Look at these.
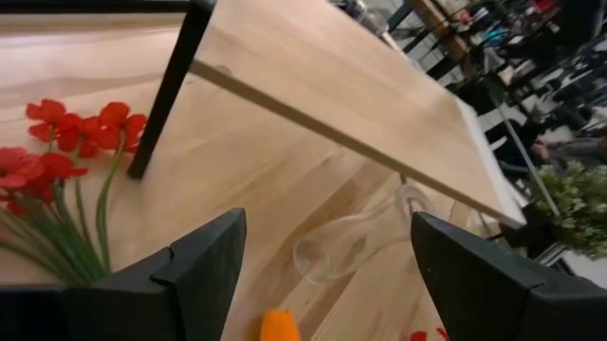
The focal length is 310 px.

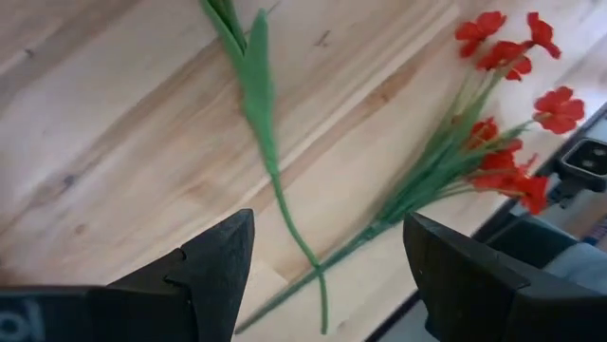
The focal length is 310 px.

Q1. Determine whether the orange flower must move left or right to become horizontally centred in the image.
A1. Left

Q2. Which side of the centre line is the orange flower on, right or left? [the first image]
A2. Left

